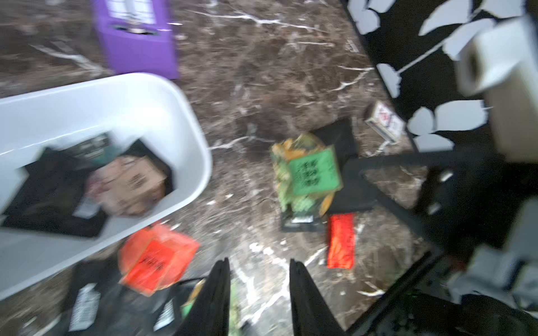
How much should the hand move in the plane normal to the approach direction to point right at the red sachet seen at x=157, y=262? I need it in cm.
To line the gripper up with the red sachet seen at x=157, y=262 in its own frame, it should move 13.4 centimetres to the left and 12.3 centimetres down.

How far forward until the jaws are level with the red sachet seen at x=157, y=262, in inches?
Along the gripper's pointing direction, the red sachet seen at x=157, y=262 lies ahead of the fingertips by 3.8 inches.

